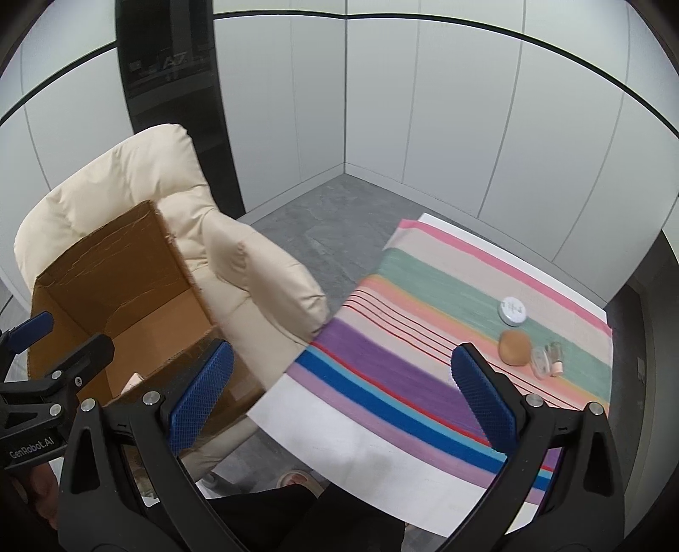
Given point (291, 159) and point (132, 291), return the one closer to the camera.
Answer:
Point (132, 291)
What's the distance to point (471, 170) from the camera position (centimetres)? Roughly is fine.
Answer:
Approximately 109 centimetres
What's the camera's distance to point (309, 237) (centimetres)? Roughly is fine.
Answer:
Approximately 123 centimetres
